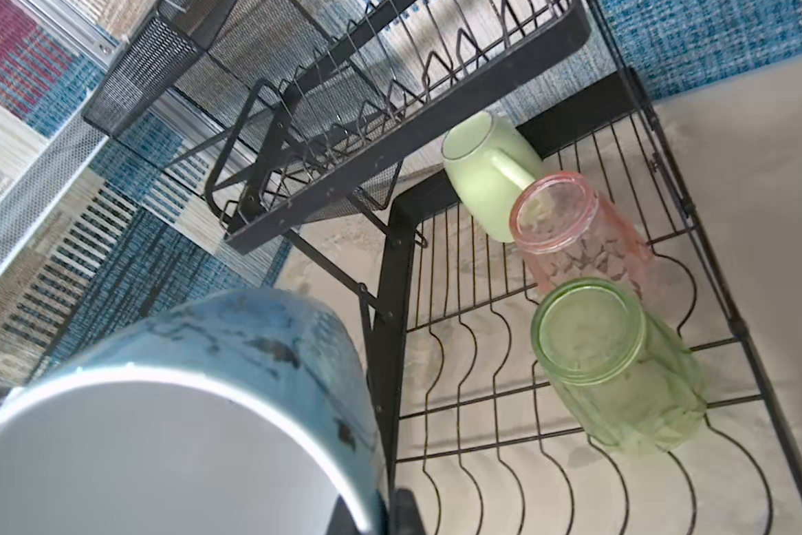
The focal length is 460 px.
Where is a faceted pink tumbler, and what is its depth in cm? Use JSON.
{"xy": [574, 234], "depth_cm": 31.4}
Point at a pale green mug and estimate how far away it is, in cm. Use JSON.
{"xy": [492, 162], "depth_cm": 40.7}
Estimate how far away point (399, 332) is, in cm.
49.1
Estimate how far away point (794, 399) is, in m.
0.28
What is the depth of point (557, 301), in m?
0.29
